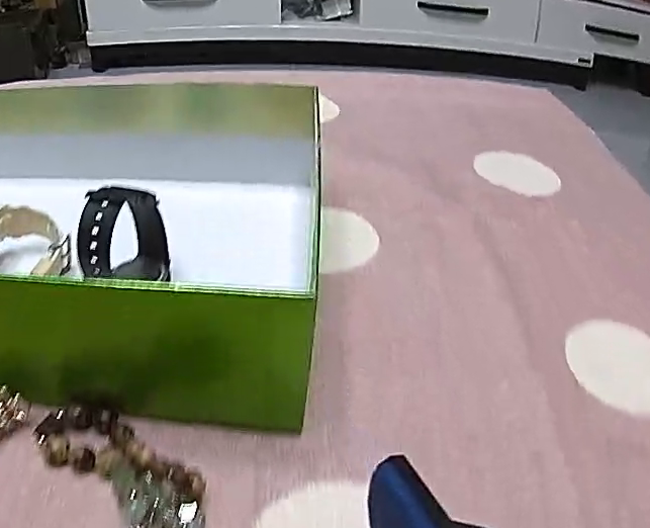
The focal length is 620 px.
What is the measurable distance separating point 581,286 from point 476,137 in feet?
0.645

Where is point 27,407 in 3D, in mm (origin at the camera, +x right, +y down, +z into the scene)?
(-129, 64, 247)

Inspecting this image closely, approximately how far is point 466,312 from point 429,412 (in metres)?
0.076

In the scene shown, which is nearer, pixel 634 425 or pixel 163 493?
pixel 163 493

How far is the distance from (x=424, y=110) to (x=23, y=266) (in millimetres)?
361

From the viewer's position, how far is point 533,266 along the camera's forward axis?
371 millimetres

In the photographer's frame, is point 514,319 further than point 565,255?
No

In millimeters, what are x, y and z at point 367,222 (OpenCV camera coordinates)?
(27, -26, 393)

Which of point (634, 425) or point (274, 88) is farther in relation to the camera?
point (274, 88)

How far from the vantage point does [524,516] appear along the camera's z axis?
231mm

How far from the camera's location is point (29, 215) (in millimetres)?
327

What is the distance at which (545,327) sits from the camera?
32.6 centimetres

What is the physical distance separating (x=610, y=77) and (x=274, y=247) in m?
2.263

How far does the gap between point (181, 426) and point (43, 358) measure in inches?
2.56

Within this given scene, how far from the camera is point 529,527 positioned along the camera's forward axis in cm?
22.7

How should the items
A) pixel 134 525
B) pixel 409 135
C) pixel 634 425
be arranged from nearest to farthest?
1. pixel 134 525
2. pixel 634 425
3. pixel 409 135

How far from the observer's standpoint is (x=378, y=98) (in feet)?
1.769

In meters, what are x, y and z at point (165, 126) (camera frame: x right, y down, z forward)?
(-0.100, -0.090, 0.388)

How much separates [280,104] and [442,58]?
173.2cm

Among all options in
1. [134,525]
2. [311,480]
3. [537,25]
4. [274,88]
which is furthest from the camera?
[537,25]

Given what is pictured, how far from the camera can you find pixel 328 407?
0.270 meters

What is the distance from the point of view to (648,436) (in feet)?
0.883

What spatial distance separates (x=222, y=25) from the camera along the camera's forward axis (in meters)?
1.797
